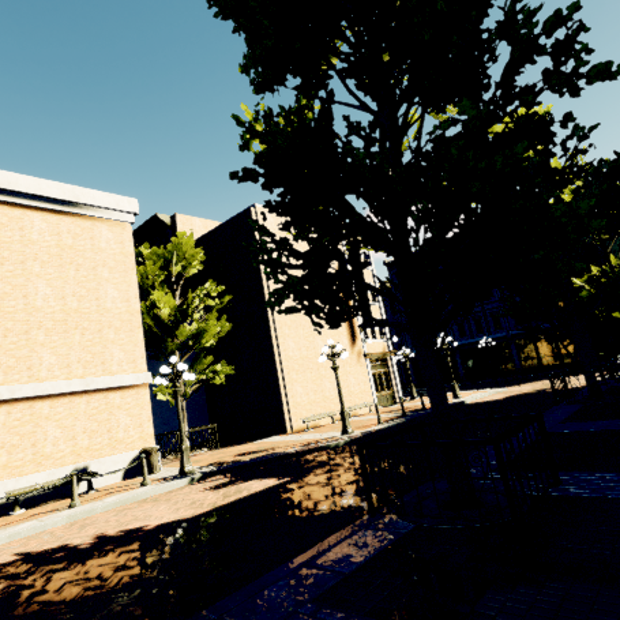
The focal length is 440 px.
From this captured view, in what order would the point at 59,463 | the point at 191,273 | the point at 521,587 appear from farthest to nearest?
1. the point at 191,273
2. the point at 59,463
3. the point at 521,587

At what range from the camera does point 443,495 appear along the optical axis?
6.99 meters

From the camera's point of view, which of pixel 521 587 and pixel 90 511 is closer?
pixel 521 587

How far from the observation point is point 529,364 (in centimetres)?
3865

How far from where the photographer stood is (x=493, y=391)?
25.9 metres

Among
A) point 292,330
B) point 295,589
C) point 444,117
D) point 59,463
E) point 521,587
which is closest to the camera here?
point 521,587

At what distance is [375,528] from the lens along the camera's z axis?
5992 mm

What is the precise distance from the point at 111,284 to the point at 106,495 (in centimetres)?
738

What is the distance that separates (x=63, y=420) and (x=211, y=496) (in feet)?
21.0

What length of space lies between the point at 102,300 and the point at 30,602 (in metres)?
11.3

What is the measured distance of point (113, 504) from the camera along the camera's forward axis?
419 inches

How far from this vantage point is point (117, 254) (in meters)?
16.1

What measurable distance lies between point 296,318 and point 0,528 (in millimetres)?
15524

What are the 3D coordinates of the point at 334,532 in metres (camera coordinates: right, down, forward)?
(0.34, 3.29, 6.51)

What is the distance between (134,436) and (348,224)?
12.6 m

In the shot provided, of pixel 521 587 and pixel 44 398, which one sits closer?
pixel 521 587

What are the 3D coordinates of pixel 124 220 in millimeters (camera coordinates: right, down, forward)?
(-7300, -3517, 16590)

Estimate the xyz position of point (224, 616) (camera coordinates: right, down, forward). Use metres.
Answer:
(-0.84, 2.94, 4.15)

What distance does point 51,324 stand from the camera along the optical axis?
1375 cm

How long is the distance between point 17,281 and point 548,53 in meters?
14.7

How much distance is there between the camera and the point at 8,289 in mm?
13050

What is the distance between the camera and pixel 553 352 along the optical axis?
37.5m
